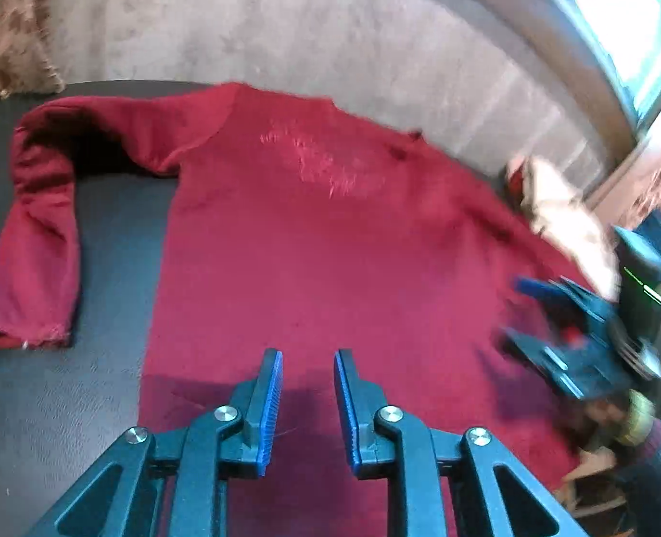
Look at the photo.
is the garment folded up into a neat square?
no, it's spread out
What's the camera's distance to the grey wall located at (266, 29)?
Approx. 318 millimetres.
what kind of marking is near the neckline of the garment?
uneven, lighter stitch-like marks
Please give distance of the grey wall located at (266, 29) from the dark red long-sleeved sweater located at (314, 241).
Approx. 350 millimetres.
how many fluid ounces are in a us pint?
there are 16 us fluid ounces in a us pint.
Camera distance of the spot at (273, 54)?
Approx. 354 millimetres.
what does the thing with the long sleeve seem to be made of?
soft fabric
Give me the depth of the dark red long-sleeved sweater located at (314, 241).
Approx. 223 millimetres.
